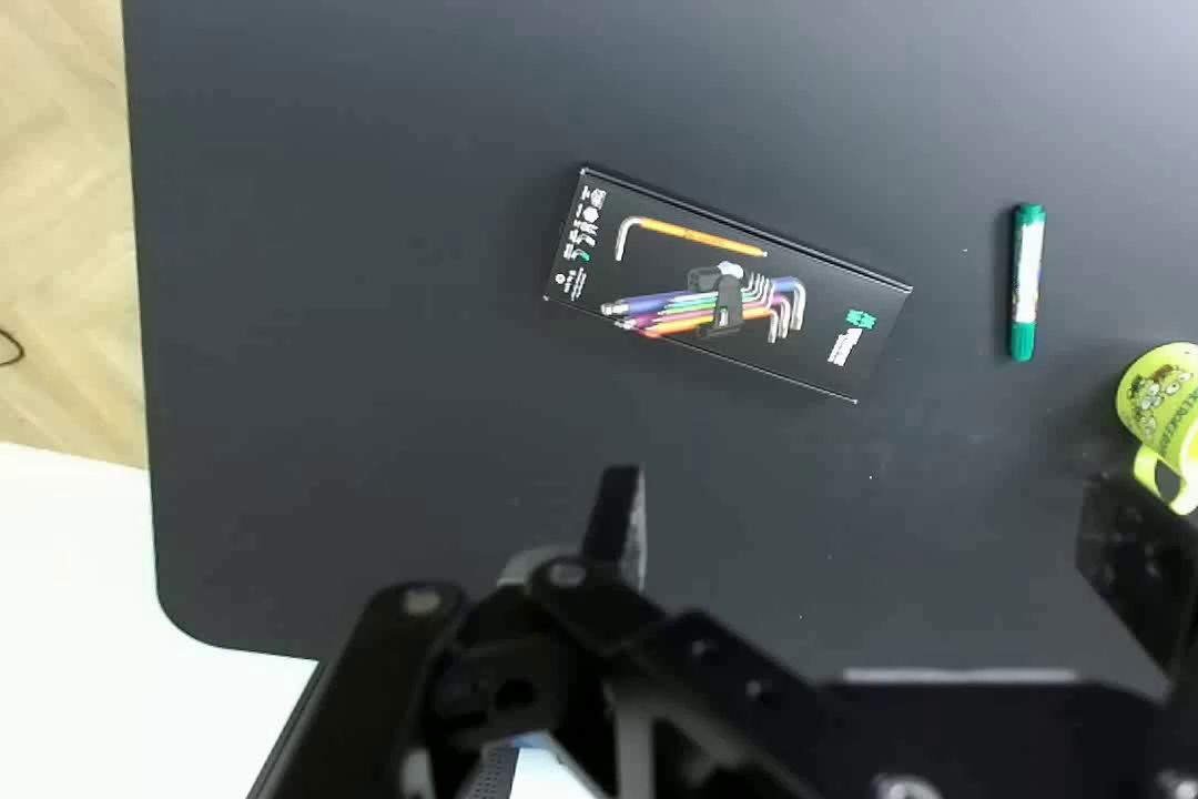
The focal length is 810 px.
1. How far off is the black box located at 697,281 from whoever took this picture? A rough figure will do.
Roughly 57 centimeters from the viewpoint.
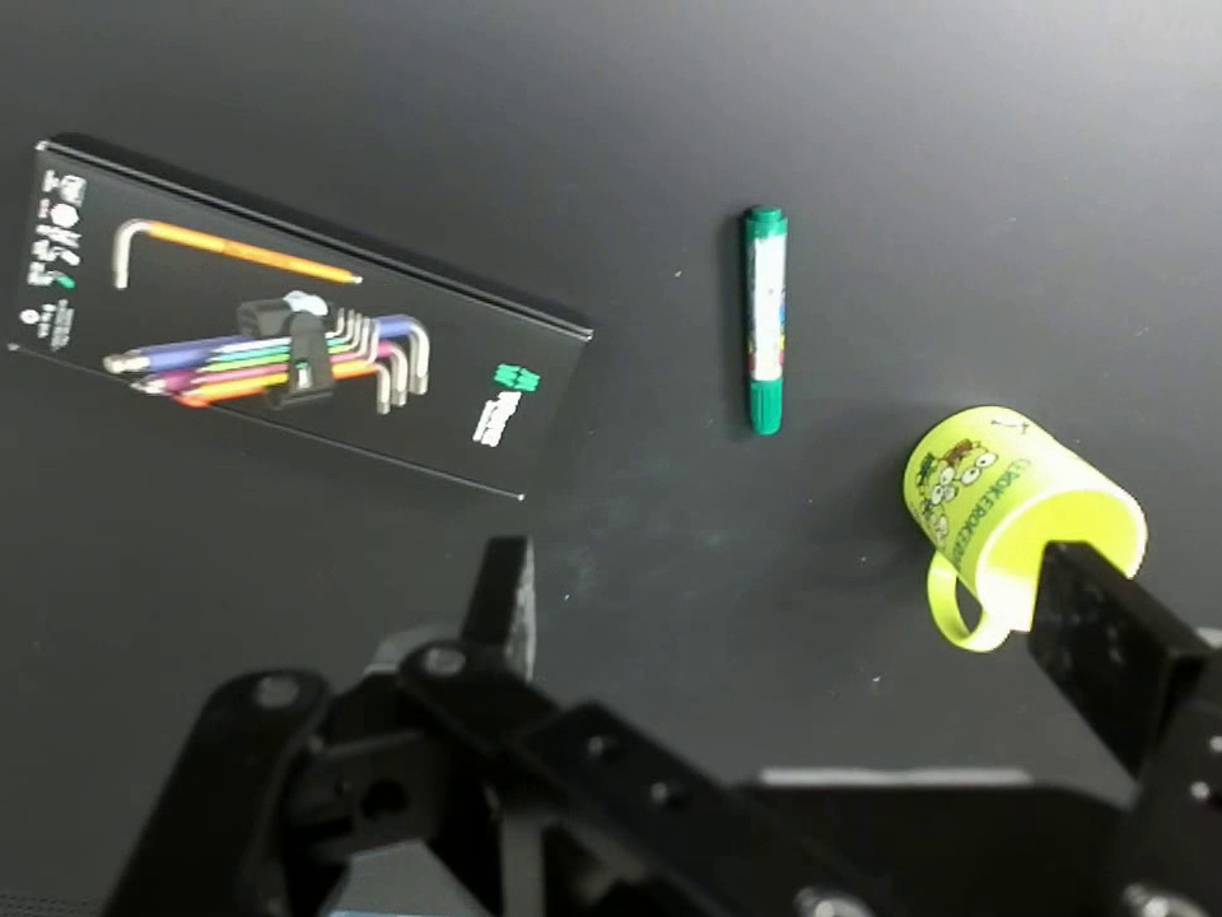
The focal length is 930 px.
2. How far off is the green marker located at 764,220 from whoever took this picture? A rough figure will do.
Roughly 45 centimeters from the viewpoint.
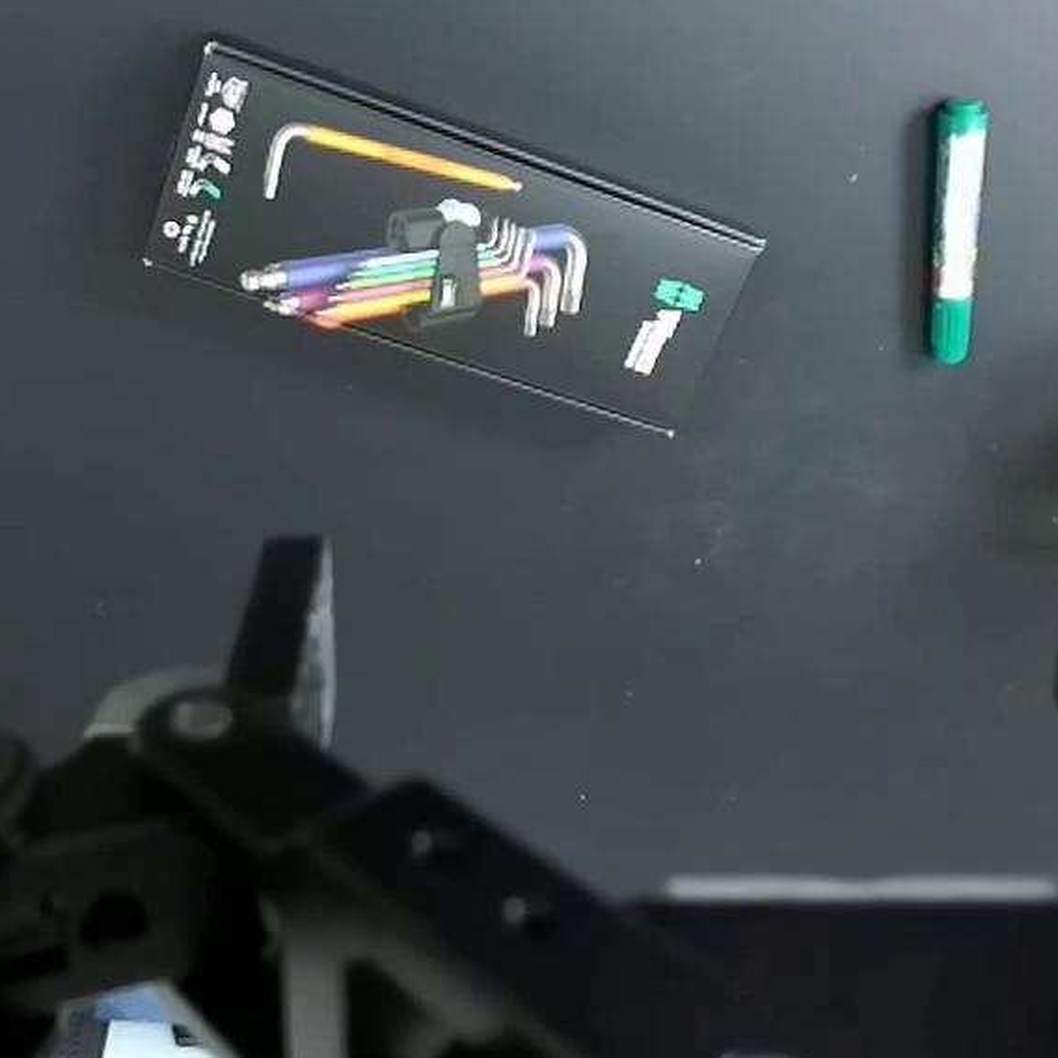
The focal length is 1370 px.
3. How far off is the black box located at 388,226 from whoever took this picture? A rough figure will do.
Roughly 56 centimeters from the viewpoint.
